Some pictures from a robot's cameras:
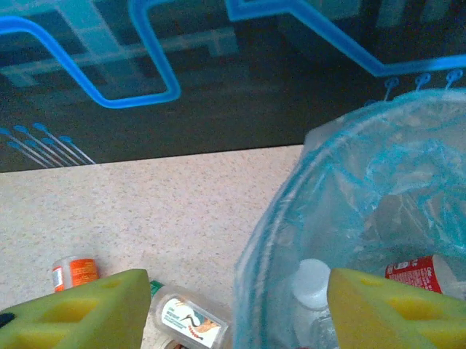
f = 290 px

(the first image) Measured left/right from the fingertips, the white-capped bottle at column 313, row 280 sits 0.044m right.
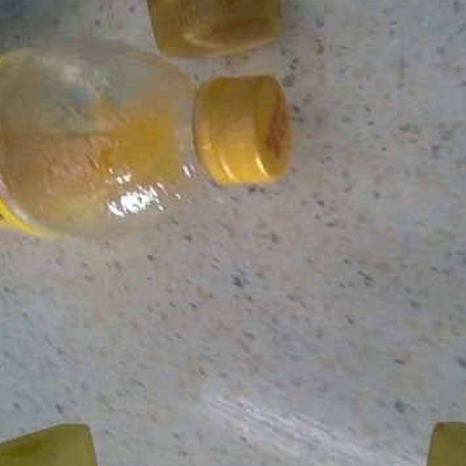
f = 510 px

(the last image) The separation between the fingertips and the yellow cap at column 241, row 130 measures 0.080m.
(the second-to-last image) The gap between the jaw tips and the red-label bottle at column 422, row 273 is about 0.247m.
